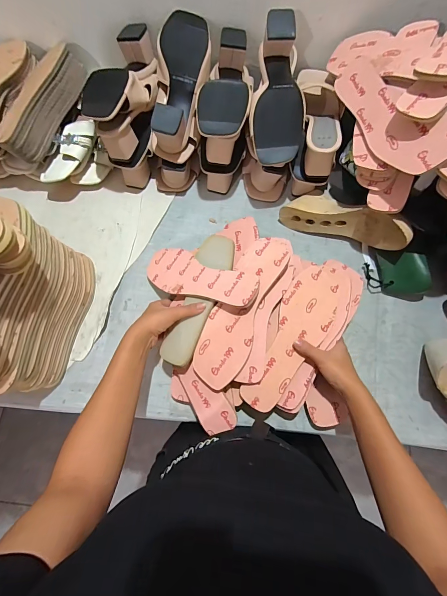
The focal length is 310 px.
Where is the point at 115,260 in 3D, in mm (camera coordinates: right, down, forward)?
(-213, -74, 608)

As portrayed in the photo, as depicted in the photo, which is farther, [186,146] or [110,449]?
[186,146]

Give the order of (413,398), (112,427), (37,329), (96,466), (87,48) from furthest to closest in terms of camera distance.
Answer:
(87,48)
(413,398)
(37,329)
(112,427)
(96,466)

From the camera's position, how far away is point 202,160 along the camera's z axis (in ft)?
1.92

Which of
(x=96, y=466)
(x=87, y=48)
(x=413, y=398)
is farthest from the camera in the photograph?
(x=87, y=48)

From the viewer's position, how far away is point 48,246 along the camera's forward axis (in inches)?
18.66

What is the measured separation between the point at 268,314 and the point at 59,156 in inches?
20.45

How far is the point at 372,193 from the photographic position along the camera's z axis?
509mm

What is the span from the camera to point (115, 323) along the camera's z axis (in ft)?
1.90

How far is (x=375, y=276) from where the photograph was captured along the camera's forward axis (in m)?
0.60

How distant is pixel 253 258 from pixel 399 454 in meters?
0.33

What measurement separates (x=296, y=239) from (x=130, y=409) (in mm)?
435

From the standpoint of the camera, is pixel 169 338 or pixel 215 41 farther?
pixel 215 41

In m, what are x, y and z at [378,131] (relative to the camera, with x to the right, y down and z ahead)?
(0.235, -0.253, 0.469)

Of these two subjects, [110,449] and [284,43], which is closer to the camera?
[110,449]

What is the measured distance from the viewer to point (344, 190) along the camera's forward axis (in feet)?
2.14

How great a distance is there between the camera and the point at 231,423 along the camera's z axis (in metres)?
0.47

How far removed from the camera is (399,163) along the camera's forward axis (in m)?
0.45

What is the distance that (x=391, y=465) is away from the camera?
0.37 m

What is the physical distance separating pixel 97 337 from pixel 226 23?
2.020 feet

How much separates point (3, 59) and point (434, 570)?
3.297 feet

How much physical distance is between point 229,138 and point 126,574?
0.58 metres

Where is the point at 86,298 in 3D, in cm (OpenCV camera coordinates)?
(-24.9, 0.0, 56.4)
